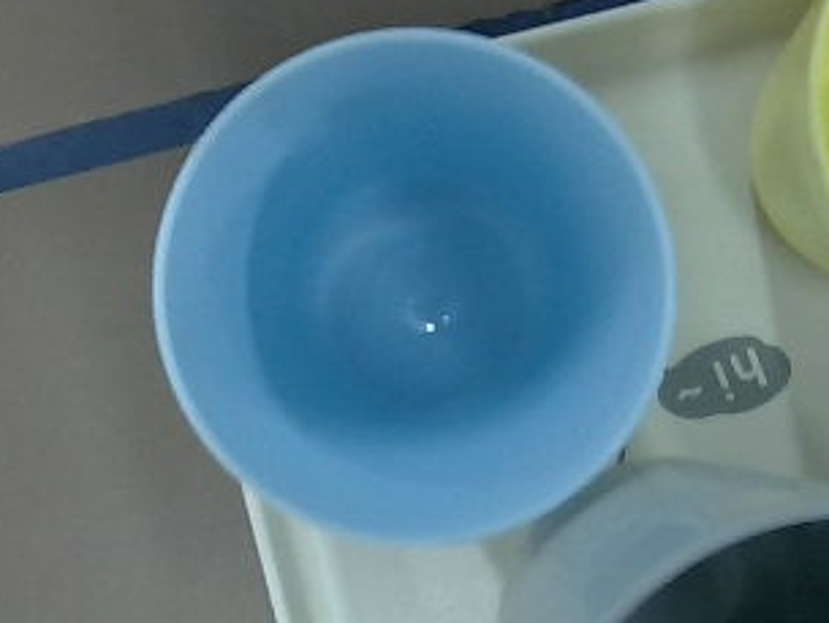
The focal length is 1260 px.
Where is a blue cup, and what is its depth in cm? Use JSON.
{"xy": [419, 259], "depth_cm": 26.4}
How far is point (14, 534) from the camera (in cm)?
27.5
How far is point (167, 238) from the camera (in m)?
0.19
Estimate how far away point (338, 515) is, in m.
0.19
